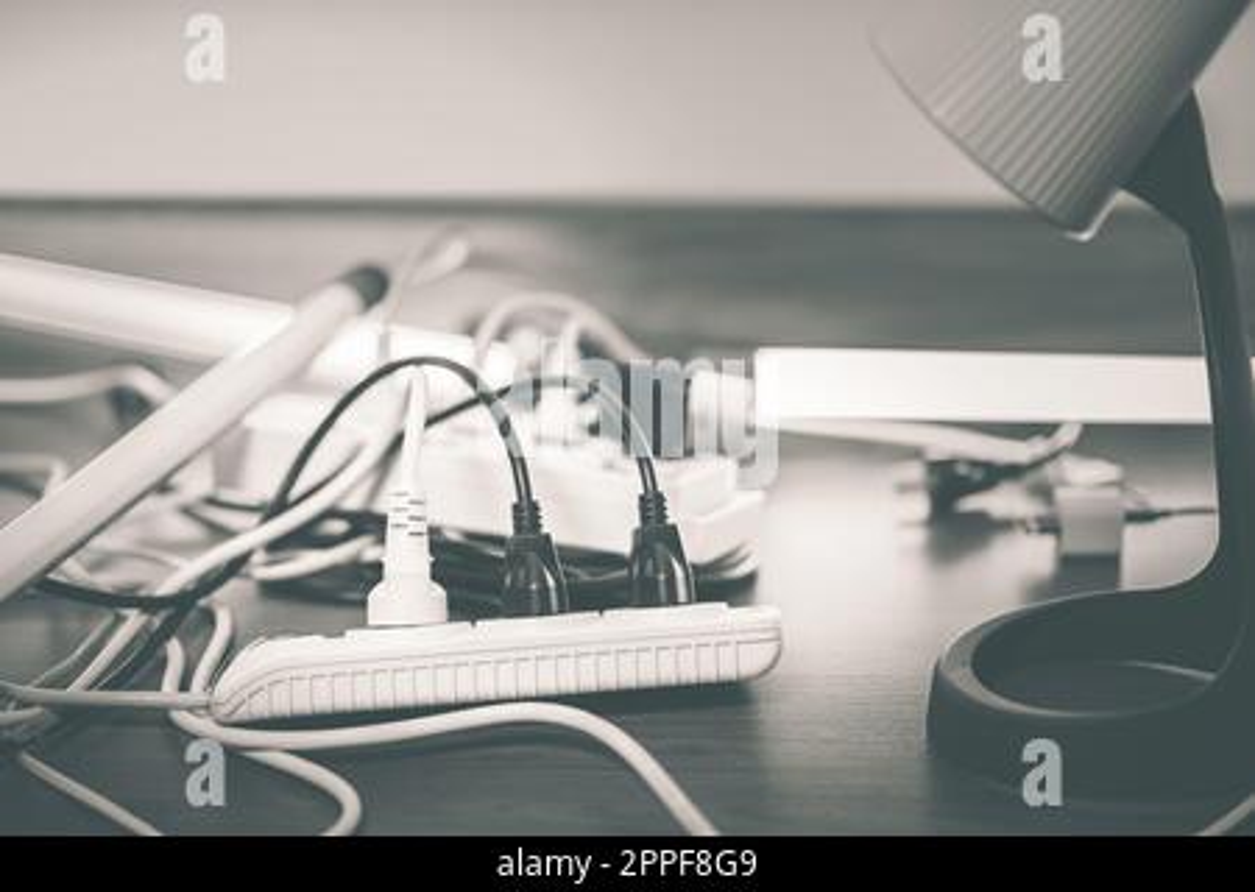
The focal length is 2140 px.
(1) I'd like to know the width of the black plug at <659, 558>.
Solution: 2.6 centimeters
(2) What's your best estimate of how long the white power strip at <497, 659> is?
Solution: 23.9 centimeters
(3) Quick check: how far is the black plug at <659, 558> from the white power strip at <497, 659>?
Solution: 10.5 centimeters
